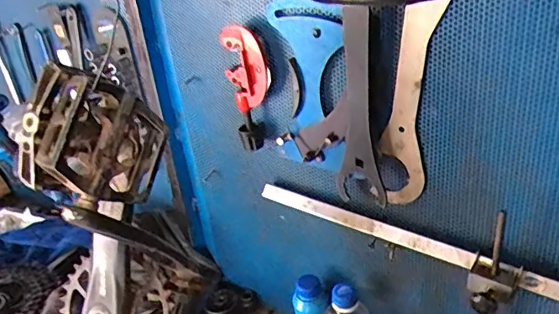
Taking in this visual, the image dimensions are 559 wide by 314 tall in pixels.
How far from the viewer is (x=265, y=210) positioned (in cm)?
72.7

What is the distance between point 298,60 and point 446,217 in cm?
23.0

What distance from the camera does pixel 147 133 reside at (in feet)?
1.52

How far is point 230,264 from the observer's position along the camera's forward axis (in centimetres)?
87.4

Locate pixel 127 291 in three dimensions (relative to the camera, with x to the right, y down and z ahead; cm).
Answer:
(-14.4, 12.8, 49.6)

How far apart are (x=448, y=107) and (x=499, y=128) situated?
0.165 ft

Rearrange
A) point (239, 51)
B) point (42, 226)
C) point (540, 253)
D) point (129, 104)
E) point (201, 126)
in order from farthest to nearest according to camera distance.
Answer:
point (42, 226) → point (201, 126) → point (239, 51) → point (540, 253) → point (129, 104)

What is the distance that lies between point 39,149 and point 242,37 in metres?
0.26

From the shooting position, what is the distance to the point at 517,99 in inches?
18.59

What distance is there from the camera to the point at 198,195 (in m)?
0.81

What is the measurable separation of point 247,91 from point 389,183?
19.5 centimetres

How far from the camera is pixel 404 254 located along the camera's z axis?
25.09 inches

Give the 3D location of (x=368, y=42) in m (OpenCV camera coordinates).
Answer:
(0.082, -0.106, 0.485)

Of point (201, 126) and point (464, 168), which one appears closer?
point (464, 168)

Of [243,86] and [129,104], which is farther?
[243,86]

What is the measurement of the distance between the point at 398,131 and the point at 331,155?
0.272 feet

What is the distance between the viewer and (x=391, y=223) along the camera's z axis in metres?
0.59

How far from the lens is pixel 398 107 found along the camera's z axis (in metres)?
0.53

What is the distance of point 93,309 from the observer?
1.658 ft

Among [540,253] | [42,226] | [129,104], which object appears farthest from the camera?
[42,226]

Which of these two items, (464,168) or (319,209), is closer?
(464,168)

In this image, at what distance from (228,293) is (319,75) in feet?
1.48

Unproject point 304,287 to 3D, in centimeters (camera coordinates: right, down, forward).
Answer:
(3.2, 16.9, 67.7)
